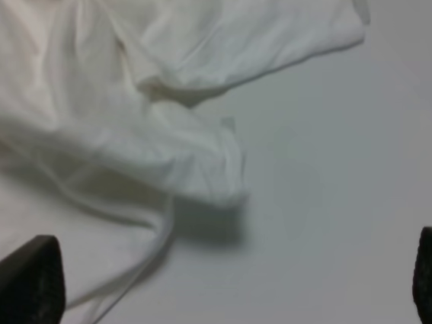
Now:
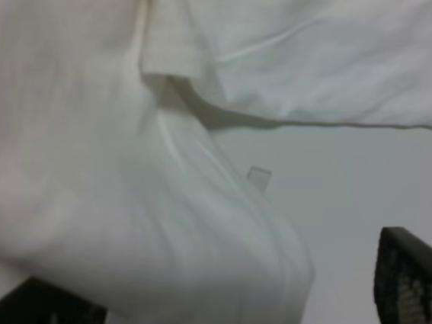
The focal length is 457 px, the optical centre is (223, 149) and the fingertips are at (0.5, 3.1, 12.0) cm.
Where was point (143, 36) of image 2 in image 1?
[130, 72]
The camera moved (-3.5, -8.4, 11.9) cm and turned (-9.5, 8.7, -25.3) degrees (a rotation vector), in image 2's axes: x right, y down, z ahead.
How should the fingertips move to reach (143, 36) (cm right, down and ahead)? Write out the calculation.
In image 1: (130, 72)
Lens distortion: small
With the camera's turn undone = (130, 72) rotated by (9.5, -8.7, 25.3) degrees = (114, -63)
Disparity in y = -63 − 36 = -99 px
Pixels from centre = -63 − 149 = -212 px
Depth = (focal length × move down − pixels from centre × move ahead) / disparity = (457 × (-8.4) − (-212) × 11.9) / (-99) = (-3838.8 − (-2522.8)) / (-99) = -1316 / (-99) = 13.3 cm
Right of the camera = (x − centre x) × depth / focal length = (143 − 223) × 13.3 / 457 = -2.3 cm
Down from the camera = (y − centre y) × depth / focal length = (36 − 149) × 13.3 / 457 = -3.3 cm
From the fingertips = (right, down, depth) − fingertips = (-2.3, -3.3, 13.3) − (0.5, 3.1, 12.0) = (-2.8, -6.4, 1.3) cm
Would the fingertips close on that exact spot? no
